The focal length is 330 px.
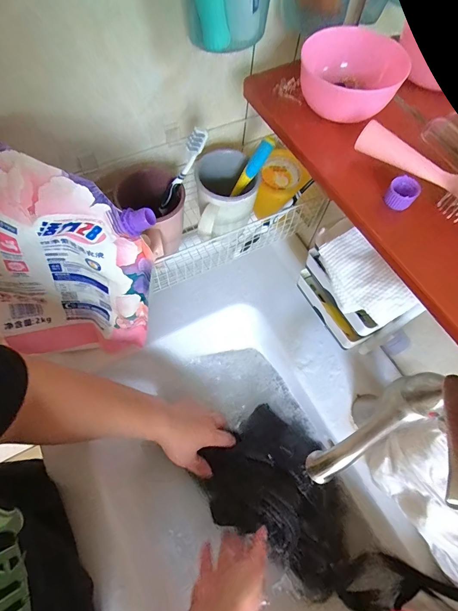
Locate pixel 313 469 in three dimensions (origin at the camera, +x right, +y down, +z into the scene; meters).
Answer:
(0.090, 0.175, 0.351)

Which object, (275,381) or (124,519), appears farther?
(275,381)

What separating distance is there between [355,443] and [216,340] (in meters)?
0.283

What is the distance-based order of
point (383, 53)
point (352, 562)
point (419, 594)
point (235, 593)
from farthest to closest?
1. point (352, 562)
2. point (419, 594)
3. point (235, 593)
4. point (383, 53)

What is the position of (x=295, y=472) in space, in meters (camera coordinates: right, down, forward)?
(0.097, 0.246, 0.483)

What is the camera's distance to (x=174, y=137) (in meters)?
0.404

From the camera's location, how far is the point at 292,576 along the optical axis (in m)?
0.430

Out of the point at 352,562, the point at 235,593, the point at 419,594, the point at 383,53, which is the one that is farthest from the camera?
the point at 352,562

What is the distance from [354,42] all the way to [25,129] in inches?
12.84

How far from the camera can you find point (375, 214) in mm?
264

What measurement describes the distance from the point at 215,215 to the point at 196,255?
0.061m

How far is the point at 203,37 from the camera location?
0.290 meters

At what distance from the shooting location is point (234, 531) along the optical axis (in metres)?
0.456

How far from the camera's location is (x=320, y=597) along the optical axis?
434 millimetres

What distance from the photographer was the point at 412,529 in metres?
0.400

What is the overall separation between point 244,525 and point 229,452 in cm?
9.7

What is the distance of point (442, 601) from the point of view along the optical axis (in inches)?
14.41

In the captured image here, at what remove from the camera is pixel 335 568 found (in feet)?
1.413

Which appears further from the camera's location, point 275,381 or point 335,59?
point 275,381

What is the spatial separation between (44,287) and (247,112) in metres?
0.336

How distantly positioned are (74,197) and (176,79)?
0.188 metres

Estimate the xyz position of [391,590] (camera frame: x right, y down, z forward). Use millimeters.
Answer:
(209, 366, 421)

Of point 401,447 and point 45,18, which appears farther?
point 401,447
